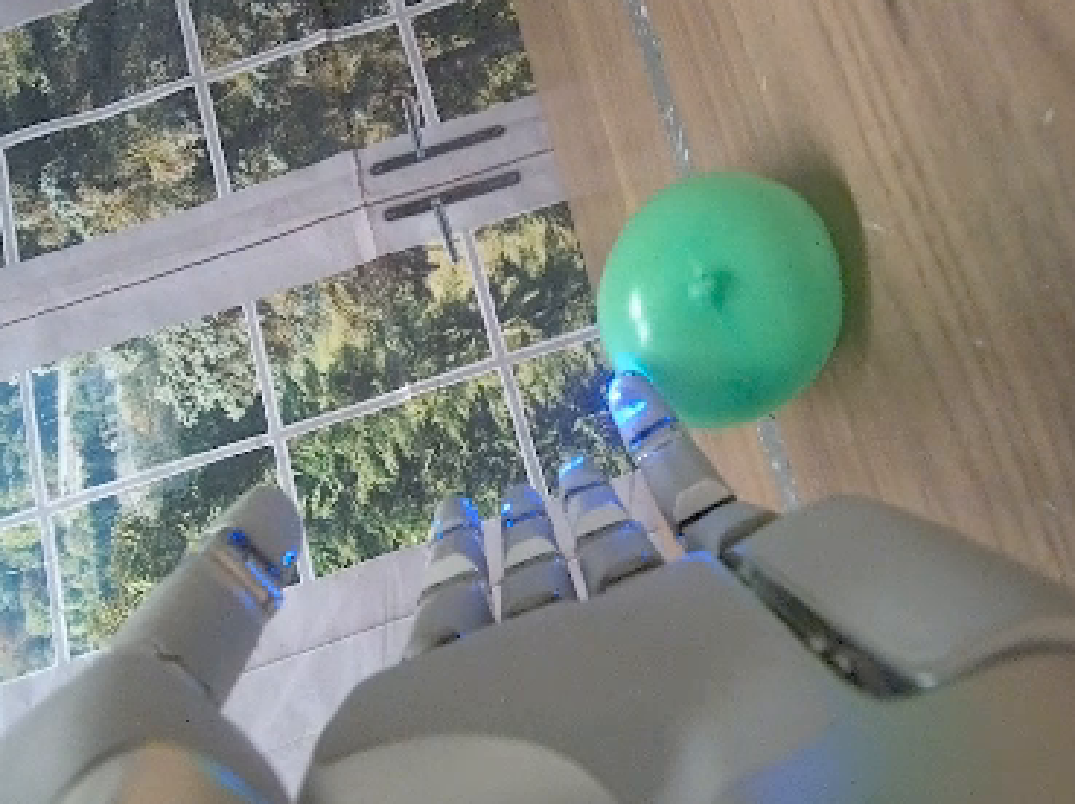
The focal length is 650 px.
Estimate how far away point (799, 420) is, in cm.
23.9
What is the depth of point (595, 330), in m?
0.549
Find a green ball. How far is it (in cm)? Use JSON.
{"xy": [721, 275], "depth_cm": 17.4}
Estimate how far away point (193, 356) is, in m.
0.553
